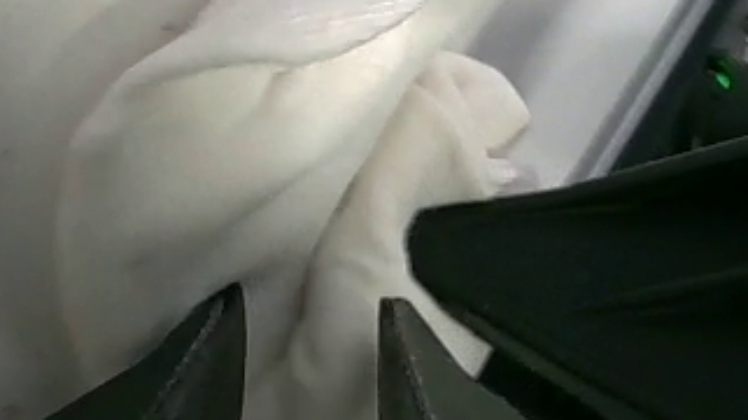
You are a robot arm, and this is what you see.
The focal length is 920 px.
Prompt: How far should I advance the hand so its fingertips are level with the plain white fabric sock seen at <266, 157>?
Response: 1.4 cm

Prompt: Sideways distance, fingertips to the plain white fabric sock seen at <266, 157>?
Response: left by 0.6 cm

